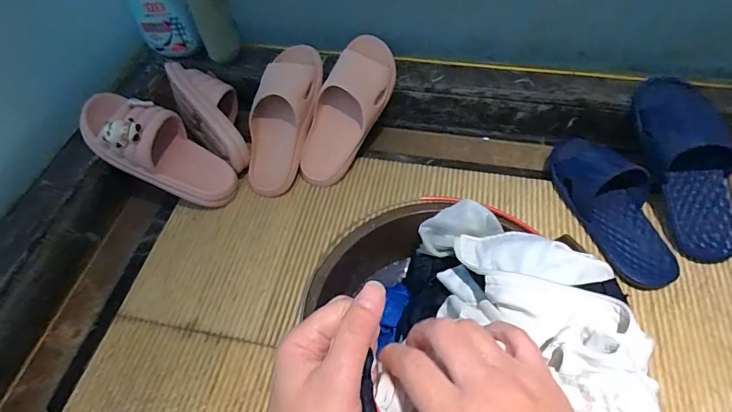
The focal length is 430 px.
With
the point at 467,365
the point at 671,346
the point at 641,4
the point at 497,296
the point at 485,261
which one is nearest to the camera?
the point at 467,365

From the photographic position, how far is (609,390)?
0.817 ft

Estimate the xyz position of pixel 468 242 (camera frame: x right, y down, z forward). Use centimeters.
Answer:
(10.1, 3.6, 42.0)

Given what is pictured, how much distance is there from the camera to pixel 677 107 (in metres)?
0.616

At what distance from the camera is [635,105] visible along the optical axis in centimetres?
64.6

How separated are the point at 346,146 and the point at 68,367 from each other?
0.504 metres

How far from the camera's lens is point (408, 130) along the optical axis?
2.455 ft

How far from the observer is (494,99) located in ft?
2.309

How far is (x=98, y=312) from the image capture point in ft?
2.029

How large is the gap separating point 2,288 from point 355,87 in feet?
1.783

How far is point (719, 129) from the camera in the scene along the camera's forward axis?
0.590 metres

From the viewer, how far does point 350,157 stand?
2.308ft

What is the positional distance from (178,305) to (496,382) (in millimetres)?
515

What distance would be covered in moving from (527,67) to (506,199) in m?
0.227

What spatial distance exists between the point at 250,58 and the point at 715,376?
0.832 meters

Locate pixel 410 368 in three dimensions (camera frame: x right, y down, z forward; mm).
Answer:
(24, 86, 226)

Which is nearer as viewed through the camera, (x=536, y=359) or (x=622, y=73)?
(x=536, y=359)

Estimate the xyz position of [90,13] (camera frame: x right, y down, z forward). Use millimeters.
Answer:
(-413, -288, 637)

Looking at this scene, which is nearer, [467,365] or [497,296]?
[467,365]

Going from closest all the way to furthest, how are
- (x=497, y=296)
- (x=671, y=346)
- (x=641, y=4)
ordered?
1. (x=497, y=296)
2. (x=671, y=346)
3. (x=641, y=4)

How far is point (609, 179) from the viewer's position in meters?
0.618

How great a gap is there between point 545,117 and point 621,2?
191mm
